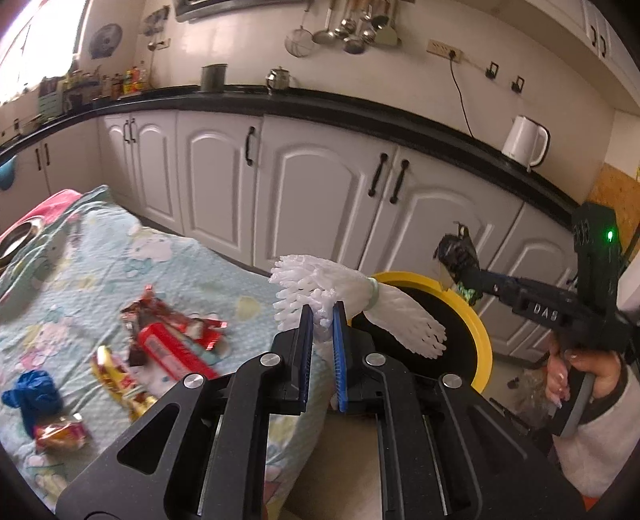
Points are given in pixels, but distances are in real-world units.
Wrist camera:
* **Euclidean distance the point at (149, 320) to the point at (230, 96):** 0.728 m
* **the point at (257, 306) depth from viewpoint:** 0.272 m
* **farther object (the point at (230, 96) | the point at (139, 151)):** The point at (139, 151)
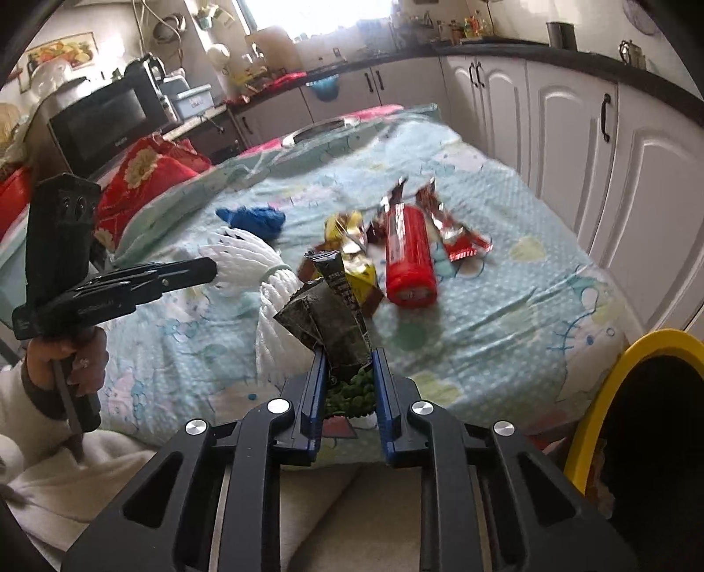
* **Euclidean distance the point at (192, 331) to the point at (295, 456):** 0.221 m
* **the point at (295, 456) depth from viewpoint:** 0.064 m
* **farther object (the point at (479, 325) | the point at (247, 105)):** The point at (247, 105)
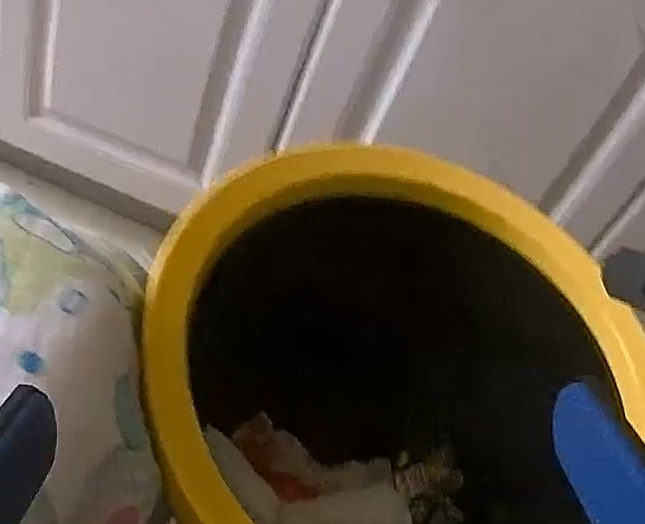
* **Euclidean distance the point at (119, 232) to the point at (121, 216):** 0.024 m
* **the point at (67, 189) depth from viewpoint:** 0.847 m
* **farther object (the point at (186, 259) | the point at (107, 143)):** The point at (107, 143)
